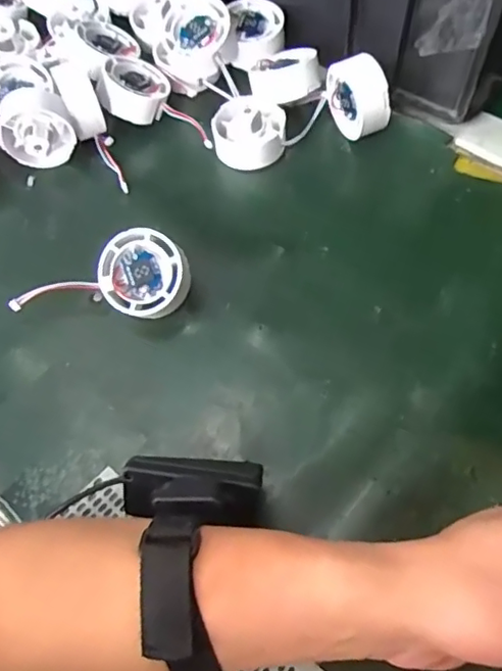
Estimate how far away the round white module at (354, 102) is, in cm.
45.1
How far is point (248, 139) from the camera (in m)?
0.448
